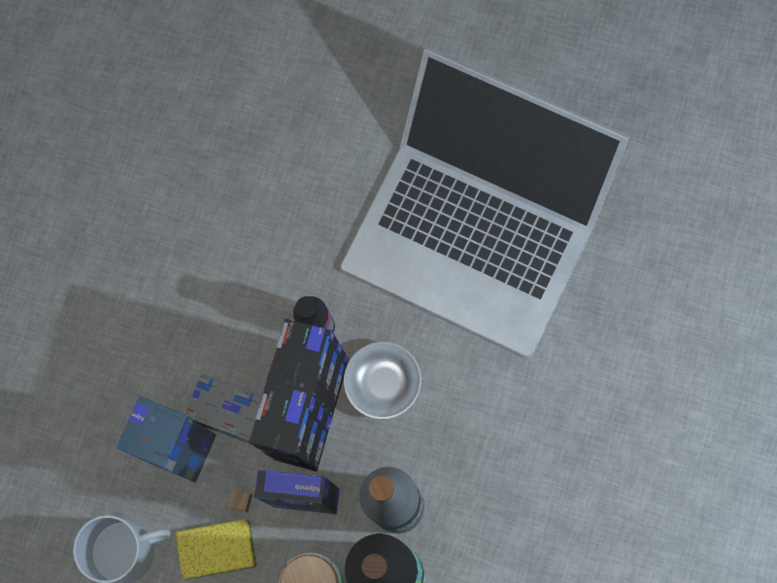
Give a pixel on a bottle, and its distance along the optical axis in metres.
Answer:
[383, 562], 1.905 metres

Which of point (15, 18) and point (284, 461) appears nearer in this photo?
point (284, 461)

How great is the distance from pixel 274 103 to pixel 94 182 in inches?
11.64

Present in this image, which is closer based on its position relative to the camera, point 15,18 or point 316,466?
point 316,466

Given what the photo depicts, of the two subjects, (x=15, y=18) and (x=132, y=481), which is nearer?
(x=132, y=481)

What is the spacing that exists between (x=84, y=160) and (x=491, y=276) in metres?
0.642

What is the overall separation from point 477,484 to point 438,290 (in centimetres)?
28.6

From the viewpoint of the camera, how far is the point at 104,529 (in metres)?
2.248

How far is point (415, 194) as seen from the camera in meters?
2.308

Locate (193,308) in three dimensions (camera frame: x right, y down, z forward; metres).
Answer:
(-0.287, 0.025, 2.311)

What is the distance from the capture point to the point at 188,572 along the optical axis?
7.233 ft

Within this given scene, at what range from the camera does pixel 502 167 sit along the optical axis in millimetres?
2266

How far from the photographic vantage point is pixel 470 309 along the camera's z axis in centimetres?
226.7

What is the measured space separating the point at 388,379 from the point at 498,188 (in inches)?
12.76

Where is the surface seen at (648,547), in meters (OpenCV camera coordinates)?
(0.363, 0.358, 2.189)

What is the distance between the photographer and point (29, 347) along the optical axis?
7.602 feet

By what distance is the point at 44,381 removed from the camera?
2.305m

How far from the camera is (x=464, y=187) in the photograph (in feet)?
7.562
